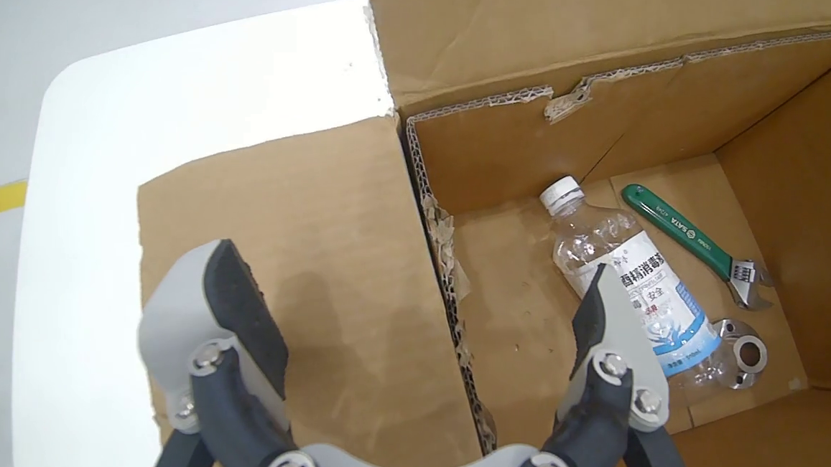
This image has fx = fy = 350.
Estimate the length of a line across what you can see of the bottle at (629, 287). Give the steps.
Physical size ≈ 19.3 cm
Edges: (554, 184), (701, 386)
Apparent size = √((701 − 554)² + (386 − 184)²) = 250 px
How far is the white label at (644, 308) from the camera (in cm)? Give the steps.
Physical size ≈ 8.9 cm
Edges: (605, 255), (688, 367)
Apparent size = √((688 − 605)² + (367 − 255)²) = 139 px
Depth = focal length × physical size / apparent size = 350 × 8.9 / 139 = 22.4 cm
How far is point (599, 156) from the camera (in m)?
0.26
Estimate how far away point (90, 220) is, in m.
0.32
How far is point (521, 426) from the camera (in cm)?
27.1
